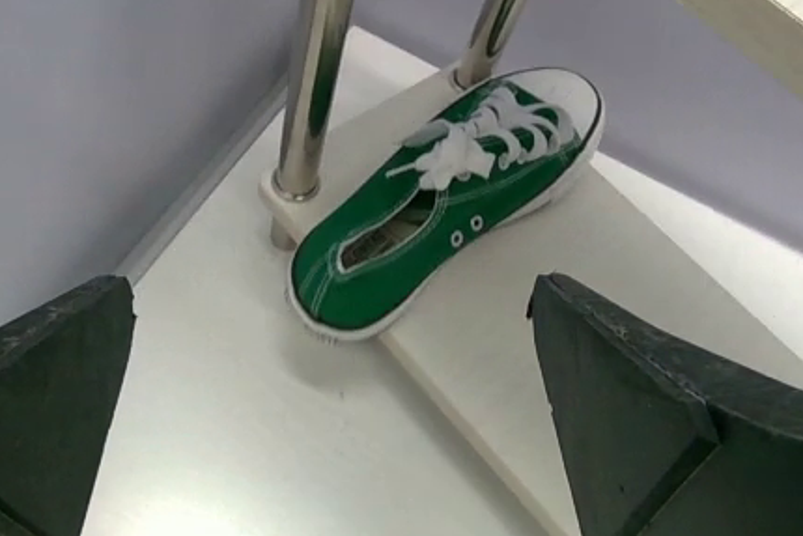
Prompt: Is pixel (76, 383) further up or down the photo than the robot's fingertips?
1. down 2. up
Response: 1

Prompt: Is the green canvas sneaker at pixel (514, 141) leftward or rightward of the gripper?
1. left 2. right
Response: 2

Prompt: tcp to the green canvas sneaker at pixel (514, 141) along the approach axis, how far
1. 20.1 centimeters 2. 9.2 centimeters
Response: 1

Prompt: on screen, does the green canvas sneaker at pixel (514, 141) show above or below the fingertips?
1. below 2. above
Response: 2

